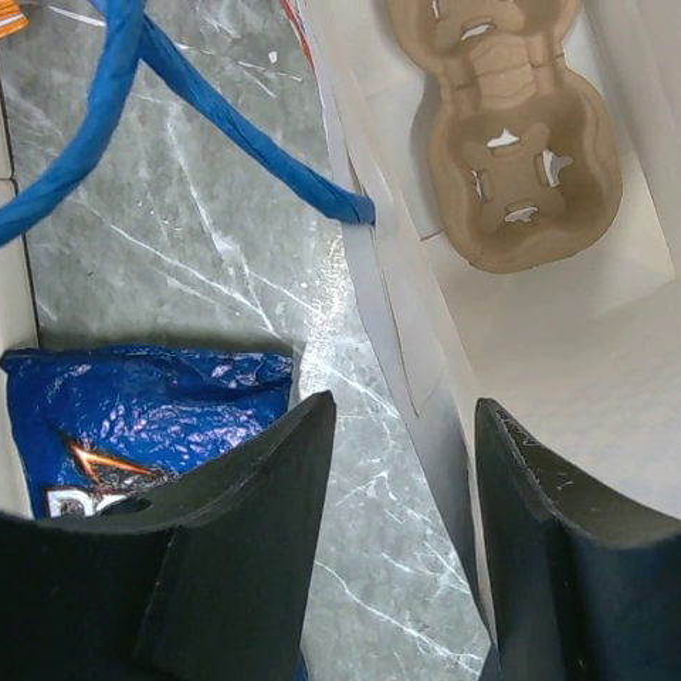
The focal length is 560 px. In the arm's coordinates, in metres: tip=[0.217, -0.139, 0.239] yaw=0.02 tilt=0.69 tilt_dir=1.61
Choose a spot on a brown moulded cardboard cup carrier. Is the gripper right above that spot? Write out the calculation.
Brown moulded cardboard cup carrier: pixel (522, 155)
Going straight down, the gripper lands at: (424, 305)
Gap right in the image ≈ 0.056 m
Gap up in the image ≈ 0.092 m
Image right, in the arm's axes = (cos(yaw), sin(yaw)) = (cos(0.02), sin(0.02)) = (1.000, 0.020)
Image up, in the arm's axes = (-sin(yaw), cos(yaw)) = (-0.020, 1.000)
Move = gap right * image right + gap up * image up = 0.056 * (1.000, 0.020) + 0.092 * (-0.020, 1.000) = (0.054, 0.093) m
Target = tip + move = (0.217, -0.139) + (0.054, 0.093) = (0.271, -0.046) m
Distance to move = sqrt(0.054^2 + 0.093^2) = 0.108 m
Lined up (within 0.02 m)? 0.108 >= 0.02, so no
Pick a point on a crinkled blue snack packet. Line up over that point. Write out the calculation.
Crinkled blue snack packet: pixel (109, 422)
Going straight down, the gripper lands at: (424, 305)
Gap right in the image ≈ -0.198 m
Gap up in the image ≈ -0.070 m
Image right, in the arm's axes = (cos(yaw), sin(yaw)) = (cos(0.02), sin(0.02)) = (1.000, 0.020)
Image up, in the arm's axes = (-sin(yaw), cos(yaw)) = (-0.020, 1.000)
Move = gap right * image right + gap up * image up = -0.198 * (1.000, 0.020) + (-0.070) * (-0.020, 1.000) = (-0.197, -0.074) m
Target = tip + move = (0.217, -0.139) + (-0.197, -0.074) = (0.020, -0.213) m
Distance to move = sqrt((-0.197)^2 + (-0.074)^2) = 0.210 m
Already lined up (within 0.02 m)? 0.210 >= 0.02, so no
